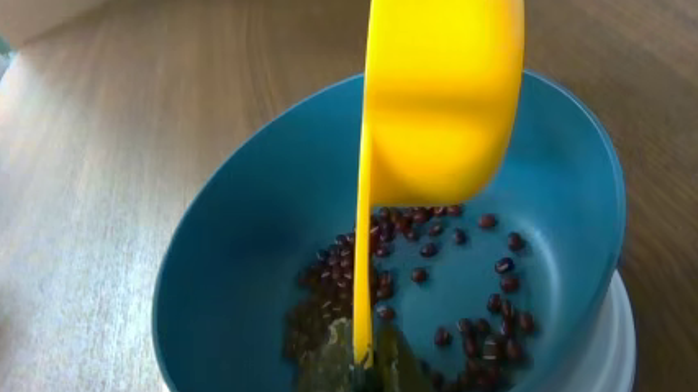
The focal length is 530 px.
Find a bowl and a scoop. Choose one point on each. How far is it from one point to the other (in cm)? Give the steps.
Bowl: at (269, 212), depth ≈ 25.3 cm
Scoop: at (444, 48), depth ≈ 9.6 cm
Gap in the image plane ≈ 7.8 cm
Depth gap = 25.3 − 9.6 = 15.7 cm
Distance = √(gap in the image plane² + depth gap²) = √(7.8² + 15.7²) = 17.5 cm
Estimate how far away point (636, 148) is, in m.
0.296
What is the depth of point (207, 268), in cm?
22.2
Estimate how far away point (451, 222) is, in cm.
25.1
